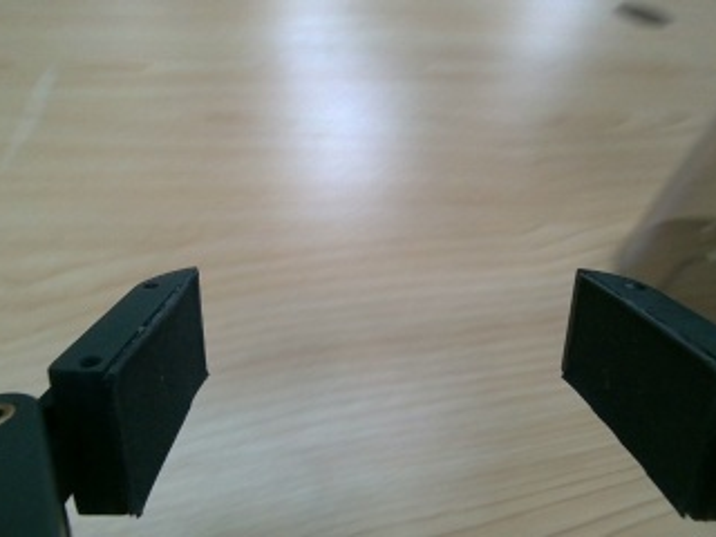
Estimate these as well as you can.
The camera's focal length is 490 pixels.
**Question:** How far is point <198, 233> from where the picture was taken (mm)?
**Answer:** ~200mm

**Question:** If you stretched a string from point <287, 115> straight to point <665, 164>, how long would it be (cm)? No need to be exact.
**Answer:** ~22cm

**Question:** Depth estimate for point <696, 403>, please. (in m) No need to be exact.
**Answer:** ~0.07m

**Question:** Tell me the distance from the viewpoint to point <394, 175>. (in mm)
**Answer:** ~243mm

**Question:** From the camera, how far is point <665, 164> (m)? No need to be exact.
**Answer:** ~0.29m

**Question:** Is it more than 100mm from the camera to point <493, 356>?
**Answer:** Yes

